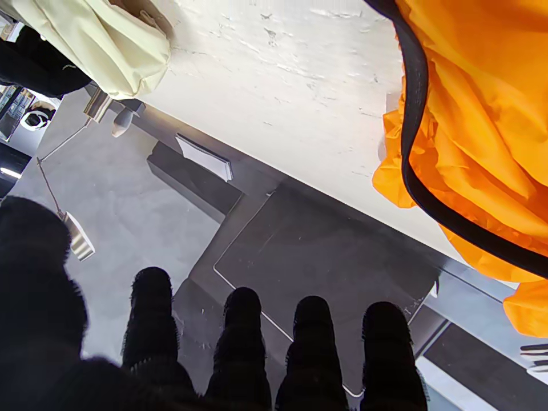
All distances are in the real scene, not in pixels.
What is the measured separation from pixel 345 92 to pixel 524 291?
181 mm

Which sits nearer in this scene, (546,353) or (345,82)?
(345,82)

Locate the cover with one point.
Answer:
(527, 114)

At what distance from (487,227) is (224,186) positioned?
54.2cm

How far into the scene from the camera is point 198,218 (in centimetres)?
67.7

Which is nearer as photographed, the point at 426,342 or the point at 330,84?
the point at 330,84

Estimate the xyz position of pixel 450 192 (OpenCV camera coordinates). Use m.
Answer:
(0.109, -0.008, 0.202)

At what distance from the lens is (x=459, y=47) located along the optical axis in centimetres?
12.5

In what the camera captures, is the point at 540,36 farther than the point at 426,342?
No

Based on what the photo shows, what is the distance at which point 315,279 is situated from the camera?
1.702ft

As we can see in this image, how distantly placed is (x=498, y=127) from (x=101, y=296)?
2.652 feet

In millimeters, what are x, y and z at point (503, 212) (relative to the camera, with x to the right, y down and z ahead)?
(130, 4, 186)

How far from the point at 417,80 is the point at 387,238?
0.374 metres

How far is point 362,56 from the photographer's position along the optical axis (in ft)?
0.644

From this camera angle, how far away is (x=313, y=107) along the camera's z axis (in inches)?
11.30

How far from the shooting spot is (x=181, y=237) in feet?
2.227

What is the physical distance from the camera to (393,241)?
48.9 cm

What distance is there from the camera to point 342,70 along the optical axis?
0.218 metres
